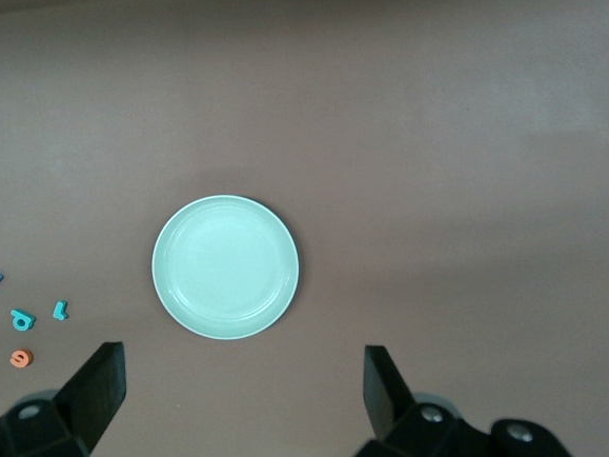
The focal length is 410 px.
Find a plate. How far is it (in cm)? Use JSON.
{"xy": [224, 264], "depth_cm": 57.1}
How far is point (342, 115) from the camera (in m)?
0.556
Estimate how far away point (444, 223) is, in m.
0.566
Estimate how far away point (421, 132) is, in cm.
55.6
